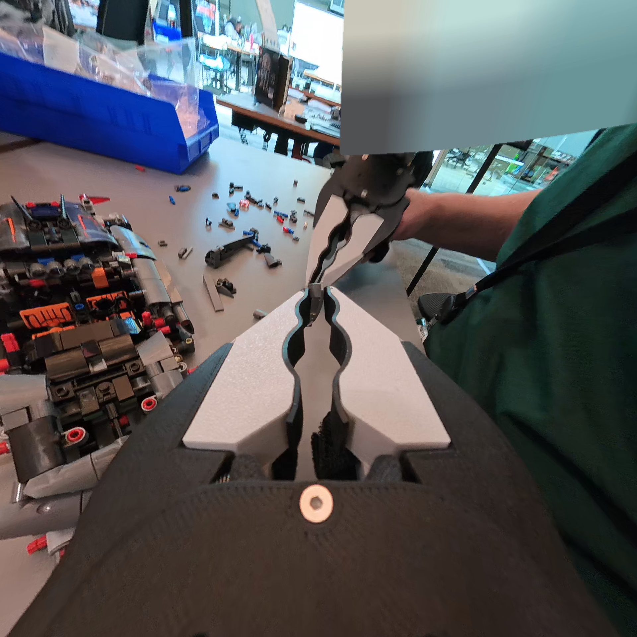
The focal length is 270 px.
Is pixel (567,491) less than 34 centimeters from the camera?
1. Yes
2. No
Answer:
1
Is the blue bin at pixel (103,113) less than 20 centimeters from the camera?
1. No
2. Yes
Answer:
1
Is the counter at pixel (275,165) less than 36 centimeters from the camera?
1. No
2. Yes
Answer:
1
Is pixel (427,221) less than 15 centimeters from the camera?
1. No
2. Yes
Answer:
1
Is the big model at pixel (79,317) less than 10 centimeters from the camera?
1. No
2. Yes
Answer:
1
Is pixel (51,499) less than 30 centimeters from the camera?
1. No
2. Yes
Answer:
2
